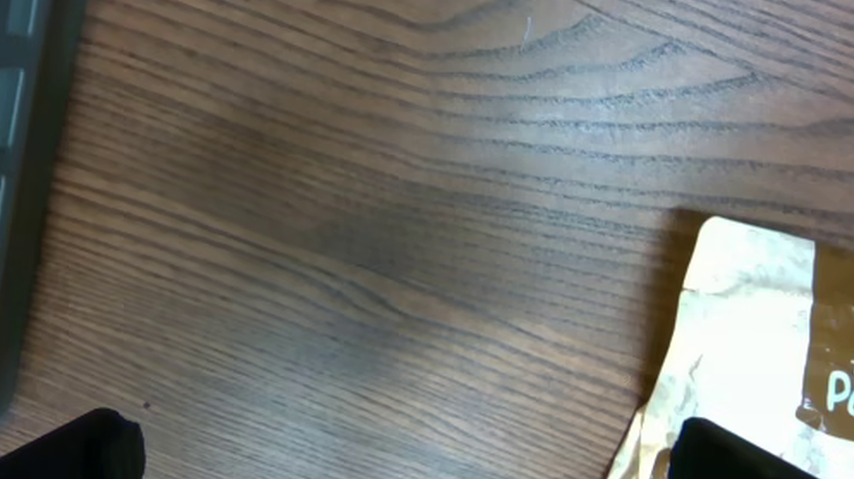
The fingertips would draw even with the snack bag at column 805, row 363 after a forward move of ten centimetres.
Taken left-right from the claw, the snack bag is located sixteen centimetres to the right.
